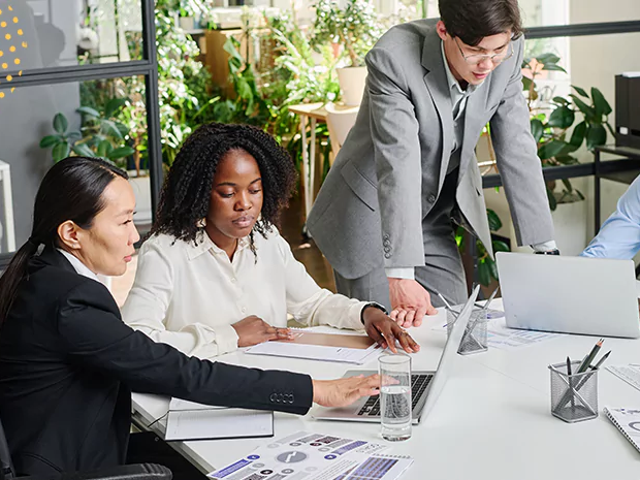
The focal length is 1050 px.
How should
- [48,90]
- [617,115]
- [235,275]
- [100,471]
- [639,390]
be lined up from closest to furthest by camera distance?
[100,471]
[639,390]
[235,275]
[48,90]
[617,115]

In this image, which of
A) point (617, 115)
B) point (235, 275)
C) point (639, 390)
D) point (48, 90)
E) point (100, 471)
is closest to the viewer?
point (100, 471)

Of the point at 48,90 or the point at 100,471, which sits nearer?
the point at 100,471

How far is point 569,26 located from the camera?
4352 millimetres

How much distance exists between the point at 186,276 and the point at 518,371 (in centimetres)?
77

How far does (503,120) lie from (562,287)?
0.59 metres

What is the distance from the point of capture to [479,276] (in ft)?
14.9

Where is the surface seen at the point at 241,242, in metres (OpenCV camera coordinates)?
(-0.18, 0.00, 2.43)

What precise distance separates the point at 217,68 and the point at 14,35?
3.55 m

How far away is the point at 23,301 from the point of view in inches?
68.6

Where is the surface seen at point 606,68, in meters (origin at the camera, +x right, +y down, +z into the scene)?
(1.24, -0.74, 4.49)

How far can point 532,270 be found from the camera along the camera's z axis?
2204 millimetres

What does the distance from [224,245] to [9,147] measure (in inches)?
53.2

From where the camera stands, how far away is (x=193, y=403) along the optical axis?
191 cm

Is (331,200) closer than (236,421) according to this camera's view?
No

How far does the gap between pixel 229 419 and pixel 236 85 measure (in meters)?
4.66

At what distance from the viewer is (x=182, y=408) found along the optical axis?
1884 mm

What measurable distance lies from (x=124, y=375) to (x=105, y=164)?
14.8 inches

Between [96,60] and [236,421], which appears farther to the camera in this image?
[96,60]

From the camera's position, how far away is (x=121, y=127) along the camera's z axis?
3.60 m

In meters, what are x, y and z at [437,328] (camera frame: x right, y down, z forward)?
(0.26, 0.20, 2.35)

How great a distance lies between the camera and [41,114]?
347cm

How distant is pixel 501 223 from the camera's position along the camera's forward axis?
4646 millimetres
